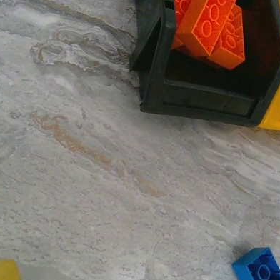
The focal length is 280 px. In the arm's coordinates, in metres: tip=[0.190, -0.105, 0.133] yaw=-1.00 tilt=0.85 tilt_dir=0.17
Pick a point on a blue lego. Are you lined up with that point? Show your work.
Blue lego: pixel (258, 273)
Going straight down, the gripper lands at: (89, 268)
Gap right in the picture ≈ 0.144 m
Gap up in the picture ≈ -0.005 m
Picture right, in the arm's axes = (cos(yaw), sin(yaw)) = (cos(-1.00), sin(-1.00)) = (0.540, -0.841)
Picture up, in the arm's axes = (-sin(yaw), cos(yaw)) = (0.841, 0.540)
Move = gap right × picture right + gap up × picture up = 0.144 × (0.540, -0.841) + (-0.005) × (0.841, 0.540) = (0.074, -0.124) m
New position = tip + move = (0.190, -0.105) + (0.074, -0.124) = (0.264, -0.229) m
Length of the move = √(0.074² + (-0.124)²) = 0.144 m
Lined up (within 0.02 m)? 0.144 ≥ 0.02, so no
